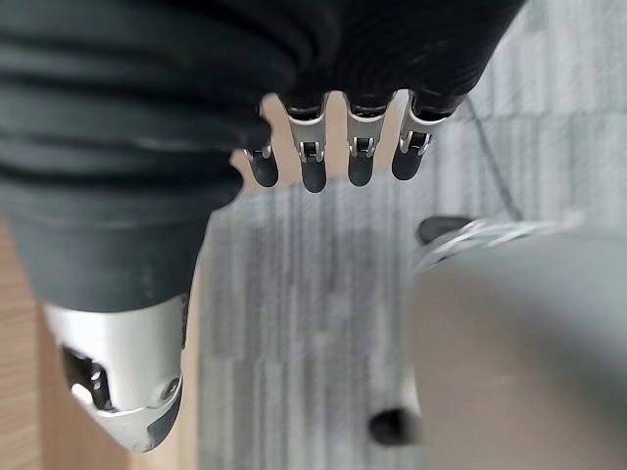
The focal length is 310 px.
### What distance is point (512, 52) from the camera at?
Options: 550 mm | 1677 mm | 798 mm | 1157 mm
550 mm

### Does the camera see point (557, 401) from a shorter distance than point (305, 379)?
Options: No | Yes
Yes

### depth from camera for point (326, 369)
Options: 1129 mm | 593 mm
593 mm

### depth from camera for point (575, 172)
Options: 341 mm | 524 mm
524 mm

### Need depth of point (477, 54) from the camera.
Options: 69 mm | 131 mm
69 mm

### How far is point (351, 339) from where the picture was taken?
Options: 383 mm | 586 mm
586 mm

